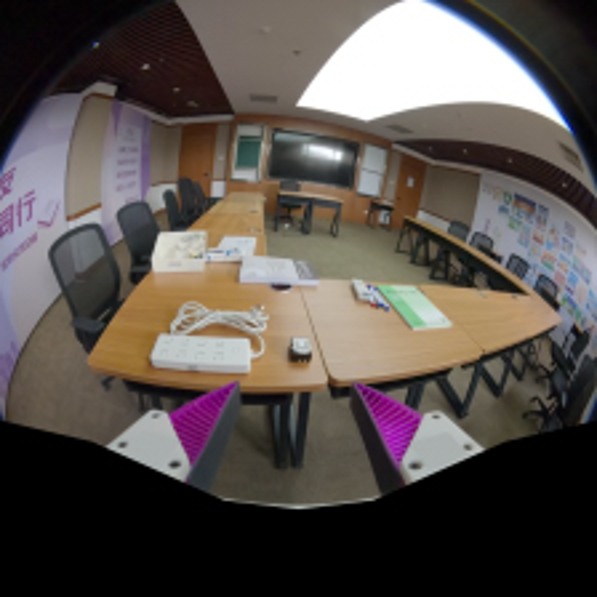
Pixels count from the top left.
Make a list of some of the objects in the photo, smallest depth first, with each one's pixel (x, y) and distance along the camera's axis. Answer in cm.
- white power strip: [171, 350], 43.8 cm
- small black device: [299, 350], 50.7 cm
- green book: [411, 305], 80.2 cm
- white box: [174, 251], 81.5 cm
- white book: [254, 267], 85.8 cm
- black office chair: [137, 222], 132.7 cm
- black office chair: [171, 206], 186.4 cm
- black office chair: [190, 209], 248.6 cm
- black office chair: [203, 203], 258.5 cm
- black office chair: [478, 241], 313.6 cm
- black office chair: [459, 230], 379.8 cm
- black office chair: [291, 206], 445.1 cm
- wooden door: [195, 163], 474.6 cm
- black flat screen television: [294, 155], 501.7 cm
- whiteboard: [374, 158], 534.2 cm
- whiteboard: [369, 182], 569.5 cm
- wooden door: [411, 171], 575.2 cm

